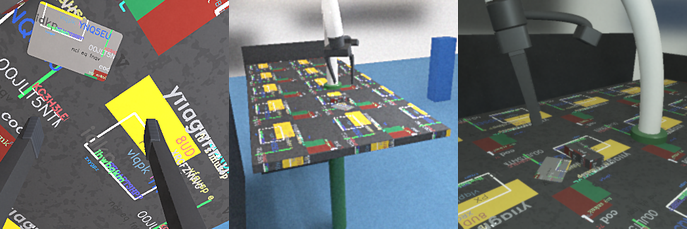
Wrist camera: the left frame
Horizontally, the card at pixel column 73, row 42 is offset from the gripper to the left.
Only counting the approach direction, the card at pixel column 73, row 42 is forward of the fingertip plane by 0.117 meters.
